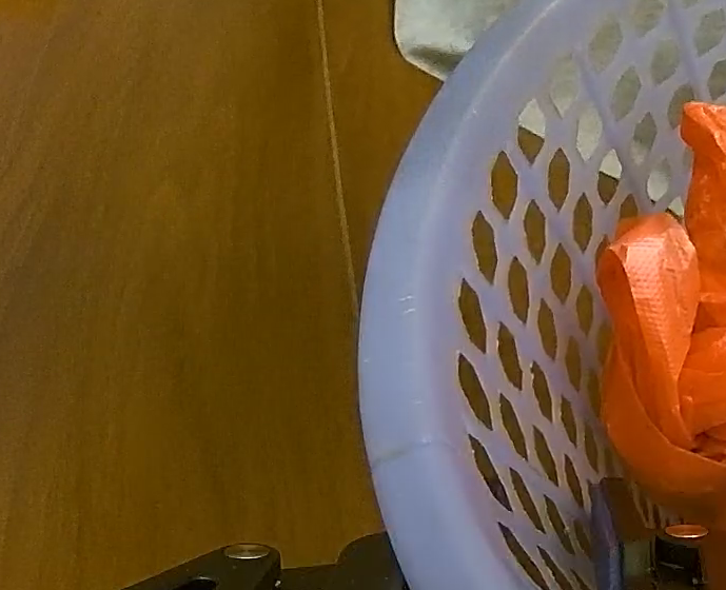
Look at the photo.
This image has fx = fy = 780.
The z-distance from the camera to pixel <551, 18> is 13.3 cm.
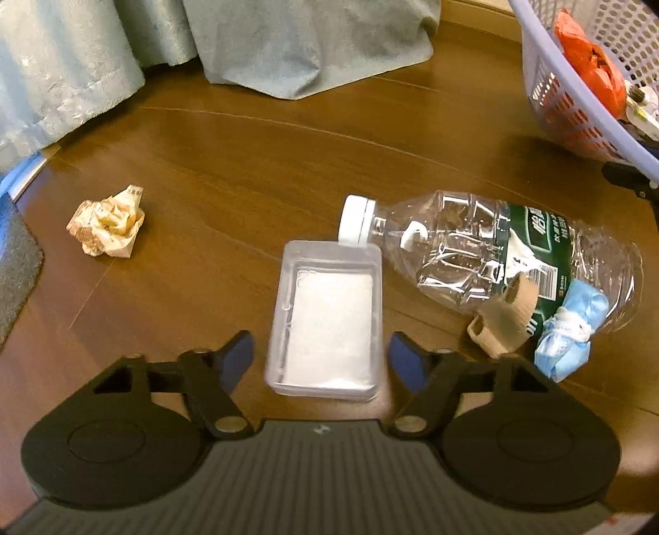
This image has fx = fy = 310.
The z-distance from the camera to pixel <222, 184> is 24.0 cm.
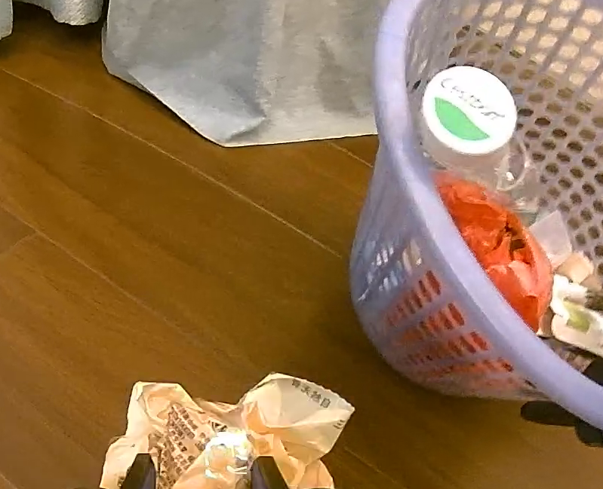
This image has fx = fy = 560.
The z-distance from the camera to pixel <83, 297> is 33.5 cm.
